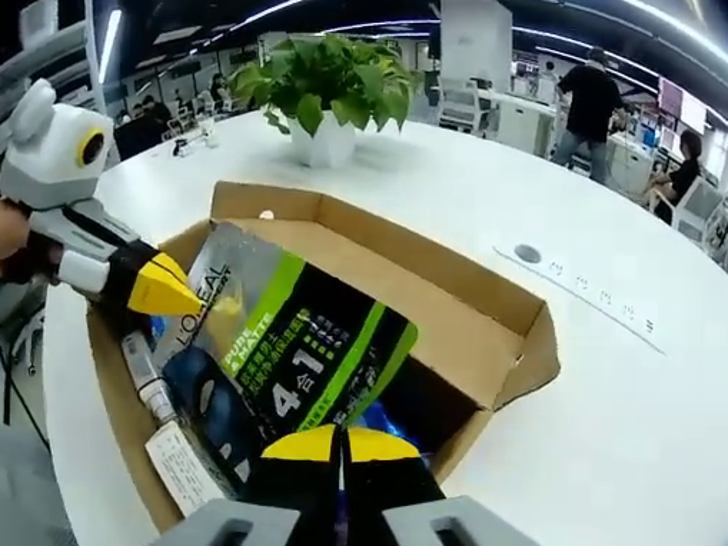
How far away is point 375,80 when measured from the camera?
0.457 meters

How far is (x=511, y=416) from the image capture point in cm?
20.3

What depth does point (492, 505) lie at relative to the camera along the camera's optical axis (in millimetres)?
148

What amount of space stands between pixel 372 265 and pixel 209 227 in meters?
0.172

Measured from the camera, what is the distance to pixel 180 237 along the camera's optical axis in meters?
0.254

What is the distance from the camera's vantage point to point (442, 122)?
2985 millimetres

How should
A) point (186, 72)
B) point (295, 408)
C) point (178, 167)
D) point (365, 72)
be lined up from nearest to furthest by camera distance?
point (295, 408) → point (365, 72) → point (178, 167) → point (186, 72)

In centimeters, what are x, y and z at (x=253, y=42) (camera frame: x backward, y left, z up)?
(-479.7, 222.2, 510.3)

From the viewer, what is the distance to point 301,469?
7.0cm

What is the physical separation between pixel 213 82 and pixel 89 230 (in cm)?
685.6

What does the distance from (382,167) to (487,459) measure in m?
0.560

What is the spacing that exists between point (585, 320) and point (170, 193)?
32.04 inches

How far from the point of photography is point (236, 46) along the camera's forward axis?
15.318ft

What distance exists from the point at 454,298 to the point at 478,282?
29mm

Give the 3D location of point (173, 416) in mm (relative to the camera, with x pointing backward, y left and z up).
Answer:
(-177, 144, -109)

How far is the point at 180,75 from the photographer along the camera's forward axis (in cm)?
438.7

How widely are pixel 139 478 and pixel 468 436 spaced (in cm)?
16.5

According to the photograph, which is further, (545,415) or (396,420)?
(545,415)

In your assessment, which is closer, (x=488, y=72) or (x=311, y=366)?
(x=311, y=366)

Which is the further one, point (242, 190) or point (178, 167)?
point (178, 167)

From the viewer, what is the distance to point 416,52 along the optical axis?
4.504 meters

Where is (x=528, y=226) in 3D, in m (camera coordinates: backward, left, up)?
(-0.429, -0.264, 0.078)

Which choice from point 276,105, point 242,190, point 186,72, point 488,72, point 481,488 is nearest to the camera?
point 481,488
